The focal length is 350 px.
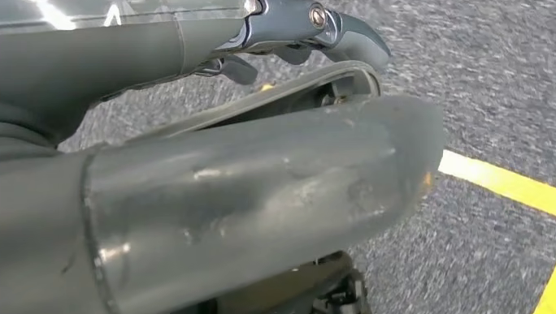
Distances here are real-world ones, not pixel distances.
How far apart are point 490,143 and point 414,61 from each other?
0.228 feet

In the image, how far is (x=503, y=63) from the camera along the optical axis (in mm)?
203

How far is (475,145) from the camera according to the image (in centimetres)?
21.2

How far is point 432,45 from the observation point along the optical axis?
215mm

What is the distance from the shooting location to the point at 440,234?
8.80 inches

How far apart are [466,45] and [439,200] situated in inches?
3.90

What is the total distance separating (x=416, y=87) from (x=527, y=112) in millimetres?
67

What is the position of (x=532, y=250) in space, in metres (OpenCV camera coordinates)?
(0.157, 0.058, 0.207)

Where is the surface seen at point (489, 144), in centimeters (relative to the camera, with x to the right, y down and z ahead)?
(13.1, -0.7, 20.9)

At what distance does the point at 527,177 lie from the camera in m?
0.204

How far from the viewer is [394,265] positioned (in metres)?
0.235

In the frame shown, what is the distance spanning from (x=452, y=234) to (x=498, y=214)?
0.031 meters

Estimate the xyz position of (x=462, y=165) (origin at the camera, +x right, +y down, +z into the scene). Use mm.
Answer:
(117, 5, 215)

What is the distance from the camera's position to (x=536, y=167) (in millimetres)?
202

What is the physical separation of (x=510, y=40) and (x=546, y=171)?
0.268ft

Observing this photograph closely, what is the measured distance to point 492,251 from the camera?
215 millimetres

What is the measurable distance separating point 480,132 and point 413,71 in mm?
56

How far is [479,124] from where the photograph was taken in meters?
0.210
